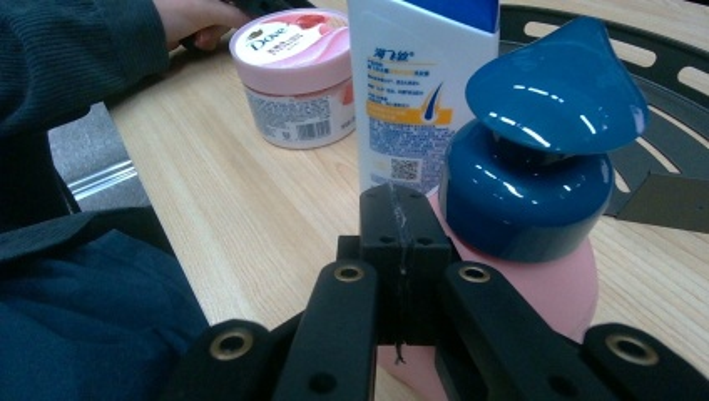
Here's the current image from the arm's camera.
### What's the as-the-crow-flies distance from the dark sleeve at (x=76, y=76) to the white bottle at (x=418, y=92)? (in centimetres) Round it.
31 cm.

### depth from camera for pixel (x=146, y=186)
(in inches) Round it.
11 in.

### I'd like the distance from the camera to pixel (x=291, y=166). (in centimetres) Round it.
28 cm.

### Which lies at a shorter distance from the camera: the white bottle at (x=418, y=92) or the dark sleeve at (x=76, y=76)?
The white bottle.

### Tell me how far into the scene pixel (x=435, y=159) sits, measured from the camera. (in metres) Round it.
0.16 m.

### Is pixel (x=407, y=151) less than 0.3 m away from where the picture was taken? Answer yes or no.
Yes.

